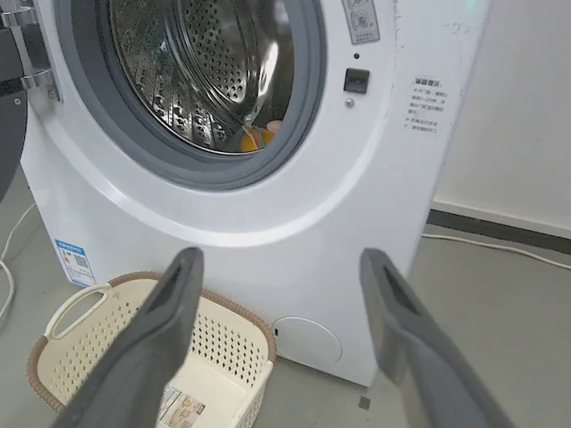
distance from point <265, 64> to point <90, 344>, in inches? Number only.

24.3

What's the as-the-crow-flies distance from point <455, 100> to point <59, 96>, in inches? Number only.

19.7

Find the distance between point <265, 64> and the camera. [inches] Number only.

32.4

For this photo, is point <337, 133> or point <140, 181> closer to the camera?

point <337, 133>

